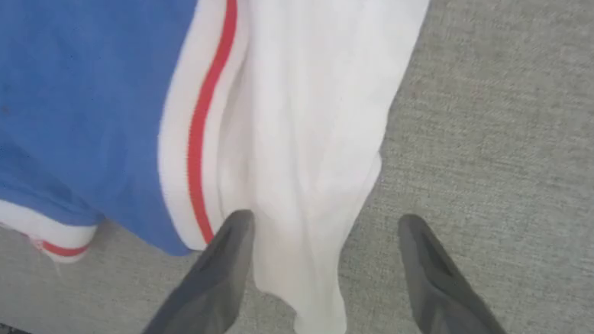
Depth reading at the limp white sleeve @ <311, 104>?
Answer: about 11 cm
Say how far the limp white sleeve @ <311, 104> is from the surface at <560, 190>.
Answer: about 8 cm
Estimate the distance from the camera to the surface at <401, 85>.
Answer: about 12 cm
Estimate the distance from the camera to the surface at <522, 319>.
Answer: about 12 cm
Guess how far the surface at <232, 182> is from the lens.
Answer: about 12 cm
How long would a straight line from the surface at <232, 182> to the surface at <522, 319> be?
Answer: about 11 cm
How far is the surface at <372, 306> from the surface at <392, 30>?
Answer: about 9 cm
